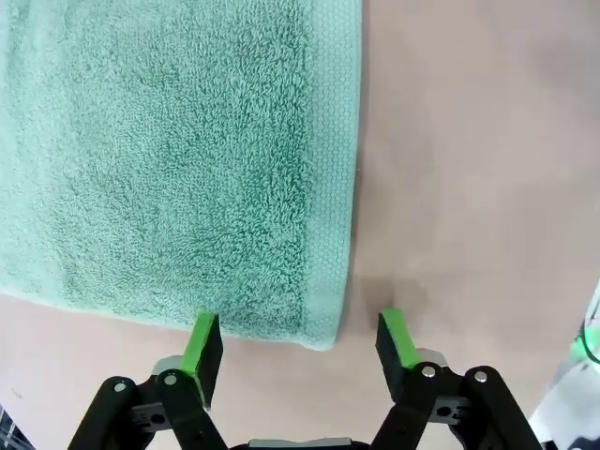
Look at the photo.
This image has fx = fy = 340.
Question: If I'm looking through this camera, how far away is pixel <508, 185> in cm? Number only.
Answer: 11.9

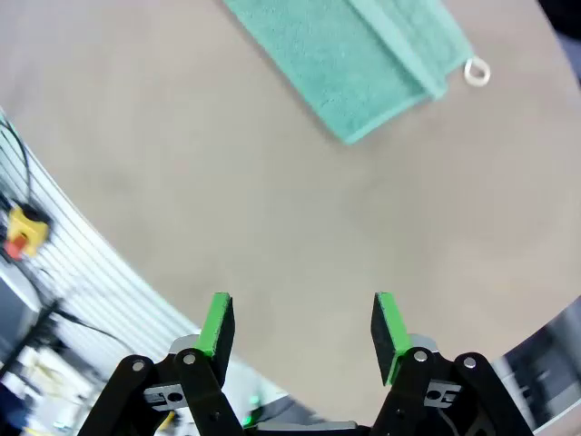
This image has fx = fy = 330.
Question: If I'm looking through this camera, how far away is pixel <290, 262> in cm? Number only.
Answer: 37.5

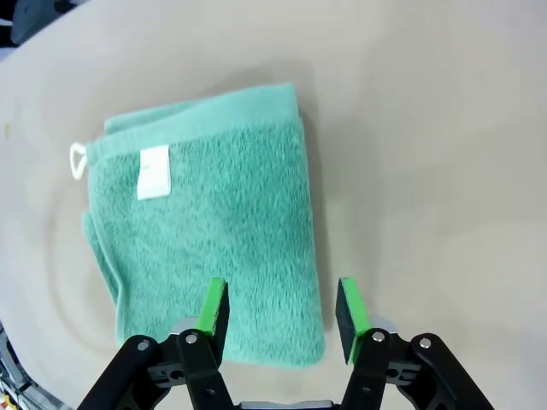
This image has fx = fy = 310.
Question: If I'm looking through this camera, how far away is pixel <337, 329> in cm? Number only.
Answer: 21.3

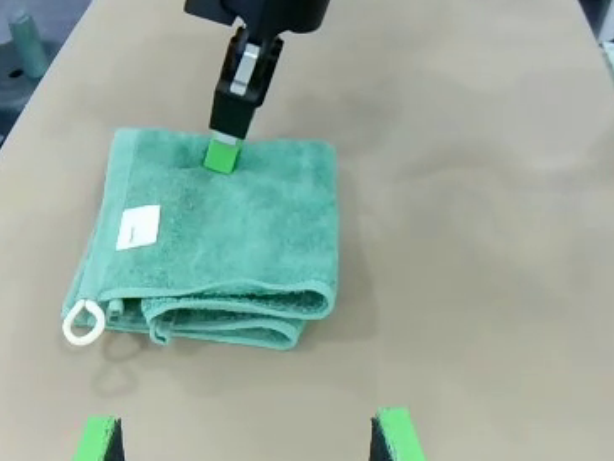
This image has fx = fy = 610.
Question: If I'm looking through this camera, how far away is pixel <266, 143> in cm? Number only.
Answer: 46.8

